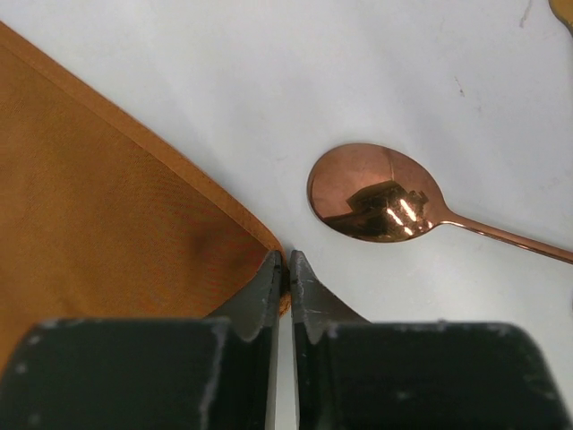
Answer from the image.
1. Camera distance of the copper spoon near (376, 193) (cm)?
14.7 centimeters.
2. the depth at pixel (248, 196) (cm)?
15.3 centimeters.
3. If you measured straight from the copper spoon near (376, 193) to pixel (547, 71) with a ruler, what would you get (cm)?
9.3 centimeters.
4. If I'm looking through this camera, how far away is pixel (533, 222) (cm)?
15.3 centimeters.
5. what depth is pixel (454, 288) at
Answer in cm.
15.4 centimeters.
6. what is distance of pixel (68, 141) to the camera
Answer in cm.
15.3 centimeters.
